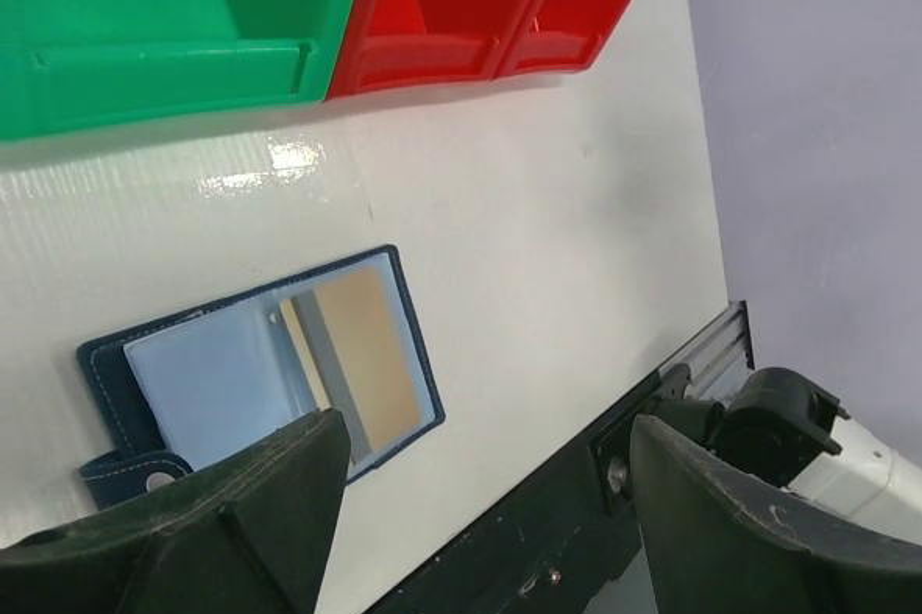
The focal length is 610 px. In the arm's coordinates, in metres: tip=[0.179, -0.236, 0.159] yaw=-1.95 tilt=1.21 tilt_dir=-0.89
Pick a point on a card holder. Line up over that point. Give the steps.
Card holder: pixel (195, 384)
Spot straight below the gripper: (211, 409)
Offset right in the image ≈ -0.007 m
Offset up in the image ≈ 0.009 m
Image right, in the arm's axes = (cos(yaw), sin(yaw)) = (cos(-1.95), sin(-1.95)) = (-0.370, -0.929)
Image up, in the arm's axes = (-sin(yaw), cos(yaw)) = (0.929, -0.370)
Move = offset right × image right + offset up × image up = -0.007 × (-0.370, -0.929) + 0.009 × (0.929, -0.370) = (0.011, 0.003) m
Goal = tip + move = (0.179, -0.236) + (0.011, 0.003) = (0.190, -0.233) m
Length of the move = √(0.011² + 0.003²) = 0.011 m
Lined up to begin with (within 0.02 m)? 0.011 < 0.02, so yes
